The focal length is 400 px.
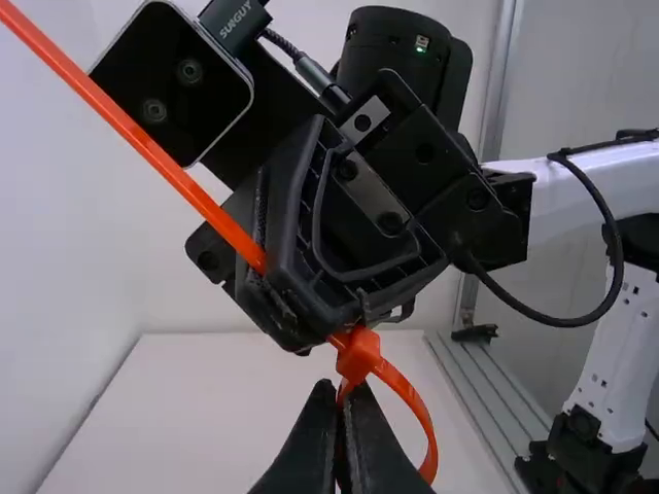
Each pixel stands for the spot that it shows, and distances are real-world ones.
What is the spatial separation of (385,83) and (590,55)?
916 millimetres

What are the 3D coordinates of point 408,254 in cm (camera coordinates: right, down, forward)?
(2.0, 0.1, 11.8)

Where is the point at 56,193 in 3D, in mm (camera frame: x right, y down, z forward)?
(-457, -92, 644)

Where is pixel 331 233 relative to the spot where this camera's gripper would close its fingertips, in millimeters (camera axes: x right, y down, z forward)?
(-3, -40, 33)

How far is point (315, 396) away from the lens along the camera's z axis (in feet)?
0.265

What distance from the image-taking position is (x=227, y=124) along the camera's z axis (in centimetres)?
14.0

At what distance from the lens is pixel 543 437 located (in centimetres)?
64.1

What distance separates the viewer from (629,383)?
1.311 ft

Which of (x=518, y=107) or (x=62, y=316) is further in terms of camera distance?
(x=518, y=107)

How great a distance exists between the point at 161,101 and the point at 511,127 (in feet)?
2.875

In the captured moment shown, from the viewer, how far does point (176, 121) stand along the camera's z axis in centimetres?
13.7

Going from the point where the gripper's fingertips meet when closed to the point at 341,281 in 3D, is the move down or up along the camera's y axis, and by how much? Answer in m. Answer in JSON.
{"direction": "up", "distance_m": 0.028}

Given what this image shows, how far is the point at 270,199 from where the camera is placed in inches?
3.84

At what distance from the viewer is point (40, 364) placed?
0.597m

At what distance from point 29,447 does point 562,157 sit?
74.9 centimetres

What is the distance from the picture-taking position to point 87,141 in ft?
2.412

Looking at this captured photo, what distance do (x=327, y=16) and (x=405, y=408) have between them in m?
0.763

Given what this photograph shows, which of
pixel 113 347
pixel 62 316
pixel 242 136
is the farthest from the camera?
pixel 113 347

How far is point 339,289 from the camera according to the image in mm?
81

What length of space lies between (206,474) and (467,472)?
39.5 cm

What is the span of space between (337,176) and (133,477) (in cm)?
65.4

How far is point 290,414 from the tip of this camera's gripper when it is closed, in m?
0.682

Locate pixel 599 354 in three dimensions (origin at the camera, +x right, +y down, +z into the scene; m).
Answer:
(0.274, 0.109, 0.418)

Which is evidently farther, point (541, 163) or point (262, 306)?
point (541, 163)

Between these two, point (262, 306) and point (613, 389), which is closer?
point (262, 306)

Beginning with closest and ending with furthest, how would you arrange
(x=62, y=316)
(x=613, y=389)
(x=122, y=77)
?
(x=122, y=77) < (x=613, y=389) < (x=62, y=316)

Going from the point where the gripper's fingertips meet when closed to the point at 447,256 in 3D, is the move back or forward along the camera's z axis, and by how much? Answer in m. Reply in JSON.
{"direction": "forward", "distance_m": 0.043}
